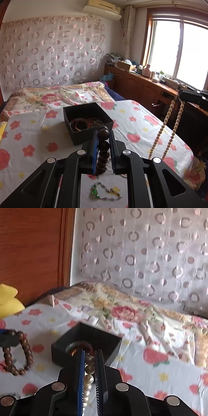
How far is the black open box at (x=87, y=344) from where the picture was taken? A rough figure will do.
Answer:
approx. 42 centimeters
What is the Euclidean distance between the spot at pixel (x=68, y=338) and the black open box at (x=87, y=344)? A rough figure will do.
Answer:
approx. 5 centimeters
Not the pixel distance, the real one: how far is the spot at pixel (x=49, y=365) from the spot at pixel (x=81, y=301)? A rough figure will do.
Answer:
approx. 92 centimeters
What depth would a depth sensor at the camera report for the spot at pixel (x=49, y=365)? A rough figure will do.
Answer:
approx. 36 centimeters
what's the real distance the spot at pixel (x=64, y=294) to the spot at pixel (x=187, y=285)
A rough figure will do.
Answer:
approx. 152 centimeters
Is the spot at pixel (x=136, y=323) or the spot at pixel (x=187, y=285) the nearer one?
Answer:
the spot at pixel (x=136, y=323)
Along the optical axis, what's the offset from the spot at pixel (x=68, y=338) to the spot at pixel (x=64, y=294)? A rough figure will do.
Answer:
approx. 91 centimeters
